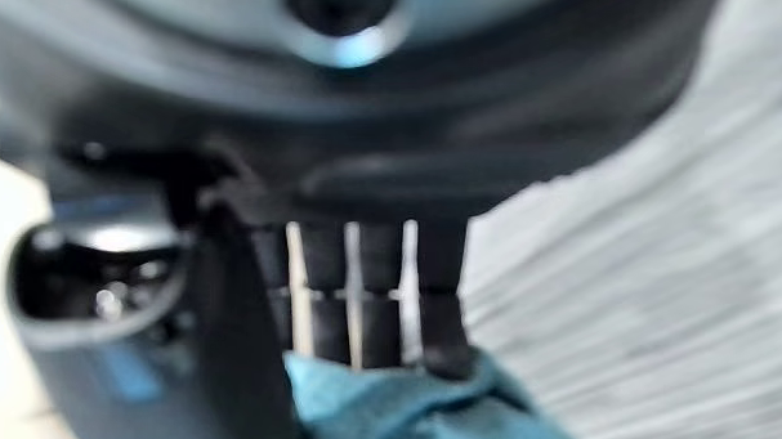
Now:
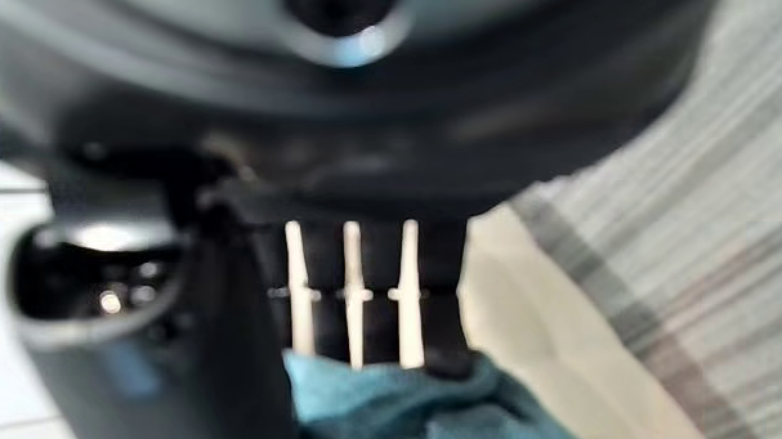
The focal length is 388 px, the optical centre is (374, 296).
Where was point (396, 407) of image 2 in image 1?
moved
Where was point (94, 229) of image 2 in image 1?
moved
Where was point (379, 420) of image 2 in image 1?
moved
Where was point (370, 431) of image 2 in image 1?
moved
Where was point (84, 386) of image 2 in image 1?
on the gripper
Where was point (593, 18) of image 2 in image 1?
on the gripper
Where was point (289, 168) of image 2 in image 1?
on the gripper
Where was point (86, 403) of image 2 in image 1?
on the gripper
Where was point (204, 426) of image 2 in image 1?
on the gripper
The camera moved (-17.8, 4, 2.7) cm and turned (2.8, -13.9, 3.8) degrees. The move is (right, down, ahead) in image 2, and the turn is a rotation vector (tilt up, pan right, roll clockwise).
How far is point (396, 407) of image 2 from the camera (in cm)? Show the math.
Match in image 1: it moved, so can't triangulate
Depth by eye: about 9.0 cm
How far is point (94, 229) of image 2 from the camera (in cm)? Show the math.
Match in image 1: it moved, so can't triangulate
Depth by eye: about 5.2 cm
